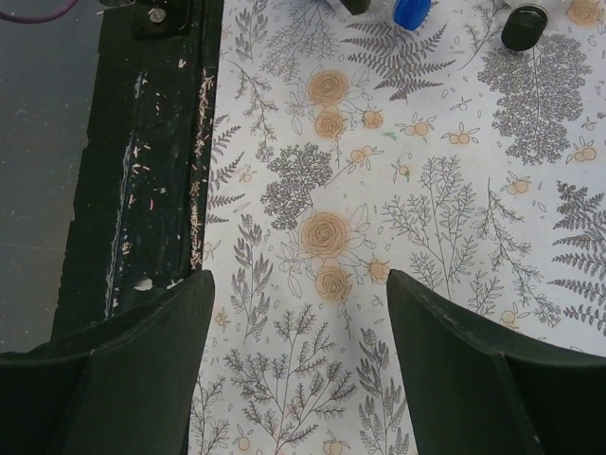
> Does the extended centerline of the gripper come within 50 millimetres of the blue cap? Return a boolean.
false
> Ignoring left-right and up-down, how far ahead of the fingers along the tool axis is the blue cap in millimetres?
267 millimetres
